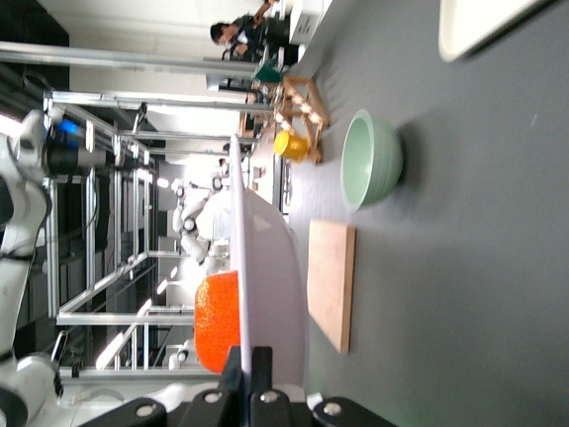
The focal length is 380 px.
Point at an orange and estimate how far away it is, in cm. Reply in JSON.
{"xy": [217, 321], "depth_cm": 20.2}
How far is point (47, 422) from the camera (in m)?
0.729
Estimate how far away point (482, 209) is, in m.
0.347
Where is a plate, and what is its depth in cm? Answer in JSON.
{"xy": [270, 258], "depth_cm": 17.9}
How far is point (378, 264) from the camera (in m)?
0.581
